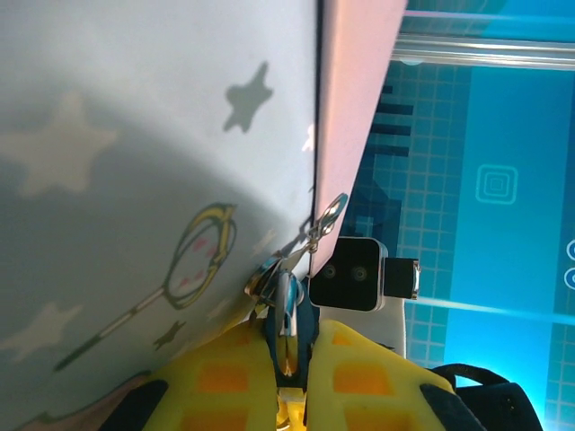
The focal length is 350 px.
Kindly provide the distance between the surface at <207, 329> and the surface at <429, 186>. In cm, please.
About 69.2cm
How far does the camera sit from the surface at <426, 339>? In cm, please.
About 67.9cm
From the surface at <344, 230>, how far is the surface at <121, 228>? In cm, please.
About 68.4cm
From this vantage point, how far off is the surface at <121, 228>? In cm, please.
About 4.0cm
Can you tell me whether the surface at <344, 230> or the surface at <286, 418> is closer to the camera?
The surface at <286, 418>
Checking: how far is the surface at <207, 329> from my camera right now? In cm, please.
About 7.8cm
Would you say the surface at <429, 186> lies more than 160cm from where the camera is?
No
